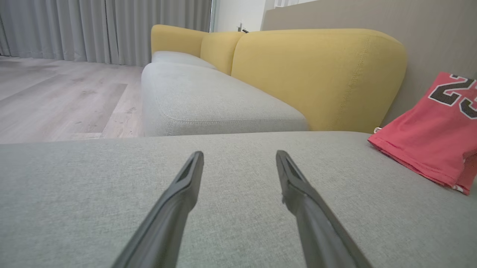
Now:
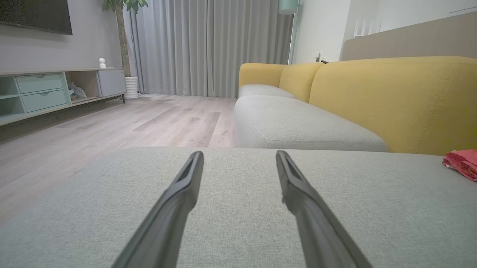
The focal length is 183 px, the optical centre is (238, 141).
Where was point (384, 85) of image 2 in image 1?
[305, 57]
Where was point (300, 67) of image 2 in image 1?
[221, 36]
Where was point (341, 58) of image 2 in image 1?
[262, 29]
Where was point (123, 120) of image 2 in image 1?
out of view
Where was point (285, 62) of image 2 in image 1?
[206, 29]
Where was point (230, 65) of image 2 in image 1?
[139, 25]
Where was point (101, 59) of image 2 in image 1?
out of view
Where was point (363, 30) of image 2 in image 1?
[283, 1]
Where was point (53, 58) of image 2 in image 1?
out of view
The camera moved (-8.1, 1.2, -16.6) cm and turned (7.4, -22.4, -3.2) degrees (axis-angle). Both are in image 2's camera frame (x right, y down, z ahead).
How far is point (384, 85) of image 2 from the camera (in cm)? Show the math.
Match in image 1: (305, 57)
Lens distortion: too large to triangulate
Estimated depth ≈ 79.6 cm
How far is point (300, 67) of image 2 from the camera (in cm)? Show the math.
Match in image 1: (221, 36)
Lens distortion: small
Without the rotation = (221, 36) rotated by (-7.4, 22.4, 3.2) degrees = (298, 63)
Disparity in y = 63 − 67 = -4 px, too small to triangulate
Estimated depth ≈ 191.4 cm
